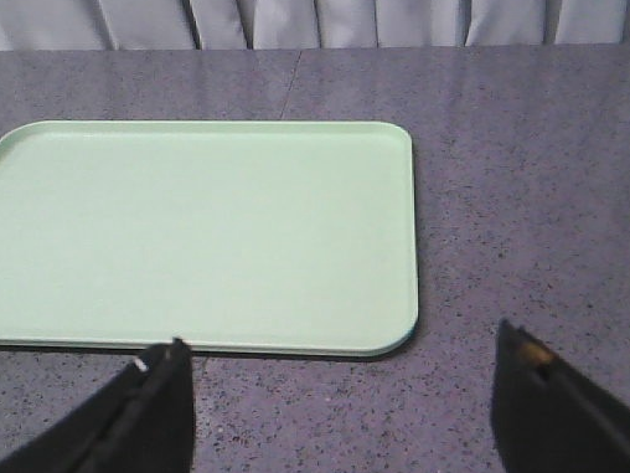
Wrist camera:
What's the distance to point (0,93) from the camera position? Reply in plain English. From the lens, point (0,93) is about 0.677 meters away.
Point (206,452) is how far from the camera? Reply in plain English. Point (206,452) sits 0.330 meters from the camera.
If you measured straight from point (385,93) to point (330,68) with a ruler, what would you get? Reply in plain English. In the real scene, point (385,93) and point (330,68) are separated by 0.088 meters, point to point.
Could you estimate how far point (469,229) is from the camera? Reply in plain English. The distance from the camera to point (469,229) is 0.453 meters.
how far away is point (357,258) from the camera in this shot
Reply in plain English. The picture puts point (357,258) at a depth of 0.432 meters.
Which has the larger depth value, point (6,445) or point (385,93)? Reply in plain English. Comparing point (6,445) with point (385,93), the object at greater depth is point (385,93).
